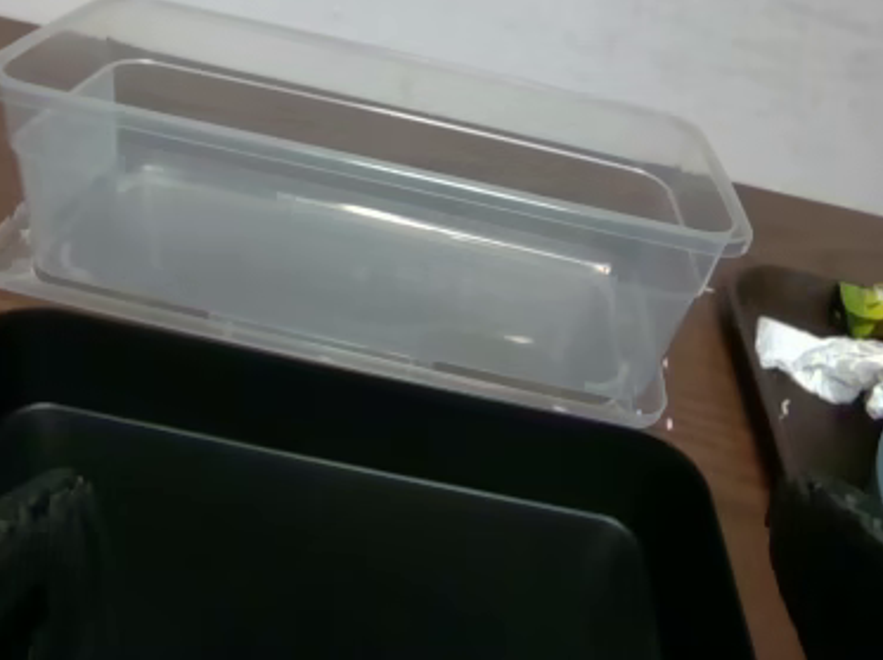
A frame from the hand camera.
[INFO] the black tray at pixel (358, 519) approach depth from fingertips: 0.14 meters
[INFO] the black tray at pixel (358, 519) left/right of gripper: Left
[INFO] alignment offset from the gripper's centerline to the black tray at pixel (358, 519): 0.03 meters to the left, then 0.14 meters down
